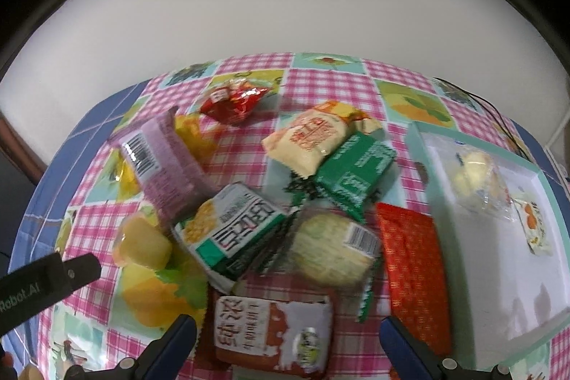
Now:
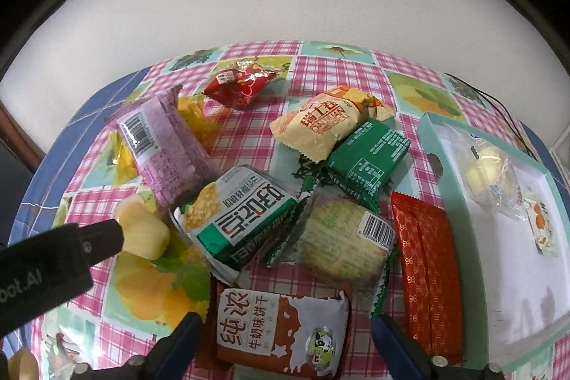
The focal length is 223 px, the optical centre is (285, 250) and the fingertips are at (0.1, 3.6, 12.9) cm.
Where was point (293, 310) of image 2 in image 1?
[281, 314]
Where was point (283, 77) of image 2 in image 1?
[275, 92]
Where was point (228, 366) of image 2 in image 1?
[227, 367]
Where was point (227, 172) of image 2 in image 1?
[223, 189]
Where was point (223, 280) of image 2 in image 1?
[220, 289]
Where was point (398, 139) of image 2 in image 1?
[383, 151]
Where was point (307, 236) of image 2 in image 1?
[295, 247]
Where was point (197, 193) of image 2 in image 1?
[196, 208]
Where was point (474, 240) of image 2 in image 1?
[461, 244]
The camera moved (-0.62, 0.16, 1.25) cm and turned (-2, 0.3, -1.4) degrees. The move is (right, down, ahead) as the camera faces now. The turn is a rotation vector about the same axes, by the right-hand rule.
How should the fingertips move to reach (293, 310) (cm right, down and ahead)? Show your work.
Match in image 1: (281, 314)
Lens distortion: too large to triangulate
Estimated depth ~ 10.2 cm
Right of the camera = (x - centre x) * depth / focal length = (293 - 285) * 10.2 / 223 = 0.4 cm
Down from the camera = (y - centre y) * depth / focal length = (310 - 250) * 10.2 / 223 = 2.7 cm
Offset = (right, down, depth) - fingertips = (0.4, 2.7, 10.2) - (0.1, 3.6, 12.9) = (0.3, -0.9, -2.7) cm
Would the fingertips close on that exact spot? maybe
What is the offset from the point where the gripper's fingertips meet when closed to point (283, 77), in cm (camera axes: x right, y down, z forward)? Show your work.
Match in image 1: (275, 92)
Lens distortion: too large to triangulate
Estimated depth ~ 21.5 cm
Right of the camera ~ -0.3 cm
Down from the camera ~ -21.4 cm
Offset = (right, down, depth) - fingertips = (-0.3, -21.4, 21.5) - (0.1, 3.6, 12.9) = (-0.4, -25.0, 8.6) cm
Would the fingertips close on that exact spot? no
